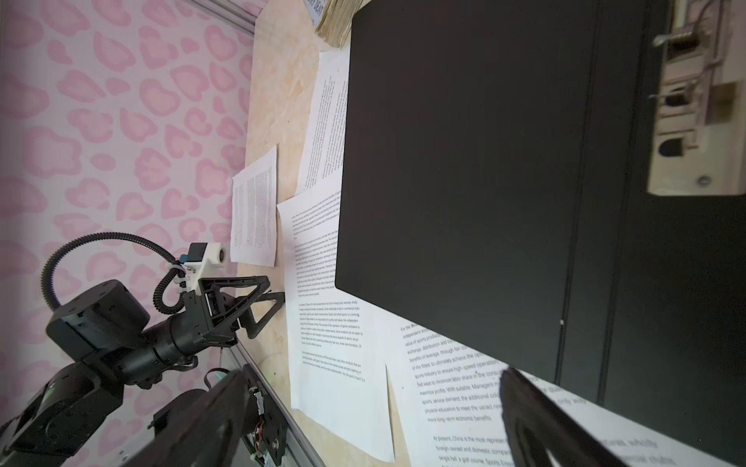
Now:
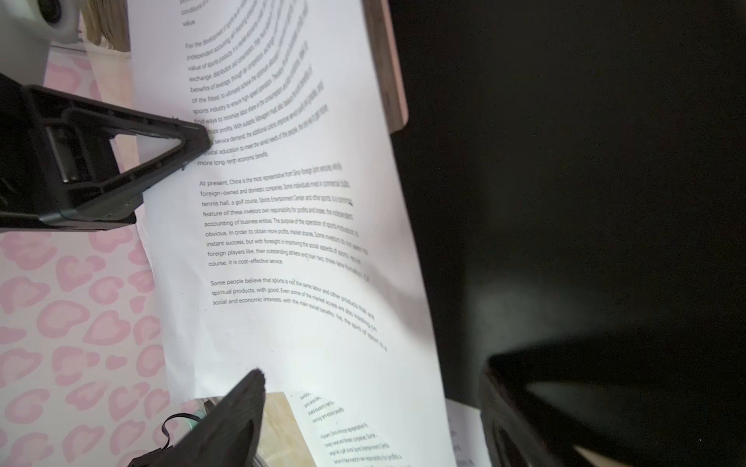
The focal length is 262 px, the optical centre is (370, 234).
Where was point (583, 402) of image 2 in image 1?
out of view
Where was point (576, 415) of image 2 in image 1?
out of view
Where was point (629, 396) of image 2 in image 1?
out of view
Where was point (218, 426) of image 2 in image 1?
on the gripper
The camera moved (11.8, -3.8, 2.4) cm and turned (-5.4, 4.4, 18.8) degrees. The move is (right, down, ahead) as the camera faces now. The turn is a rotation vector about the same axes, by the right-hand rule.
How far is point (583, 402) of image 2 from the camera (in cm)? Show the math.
Same point in image 1: out of view, so can't triangulate
Estimated depth ≈ 7.6 cm
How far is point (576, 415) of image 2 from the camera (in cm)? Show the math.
Same point in image 1: out of view, so can't triangulate
Estimated depth ≈ 7.8 cm
